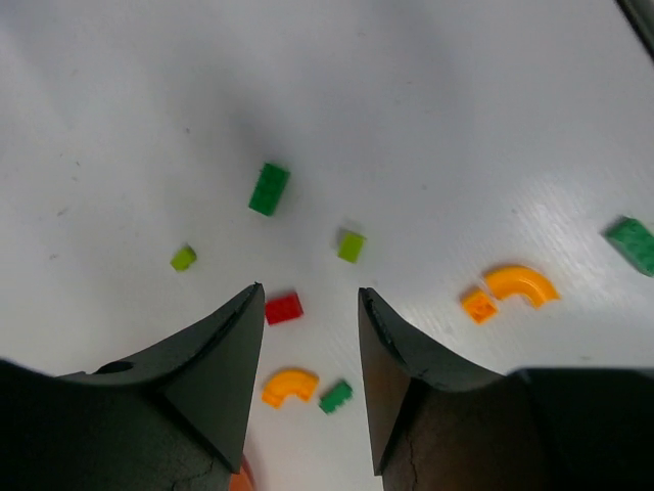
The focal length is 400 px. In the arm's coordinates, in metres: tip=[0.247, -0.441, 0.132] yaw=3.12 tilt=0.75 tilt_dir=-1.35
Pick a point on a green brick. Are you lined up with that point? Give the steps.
Green brick: pixel (273, 178)
Where the gripper would land, going straight down: (354, 250)
Gap right in the image ≈ -0.055 m
Gap up in the image ≈ 0.044 m
Image right, in the arm's axes = (cos(yaw), sin(yaw)) = (cos(3.12), sin(3.12)) = (-1.000, 0.022)
Image up, in the arm's axes = (-sin(yaw), cos(yaw)) = (-0.022, -1.000)
Move = gap right × image right + gap up × image up = -0.055 × (-1.000, 0.022) + 0.044 × (-0.022, -1.000) = (0.054, -0.045) m
New position = tip + move = (0.247, -0.441) + (0.054, -0.045) = (0.301, -0.486) m
Distance to move = √(0.054² + (-0.045)²) = 0.070 m
Lined up (within 0.02 m)? 0.070 ≥ 0.02, so no
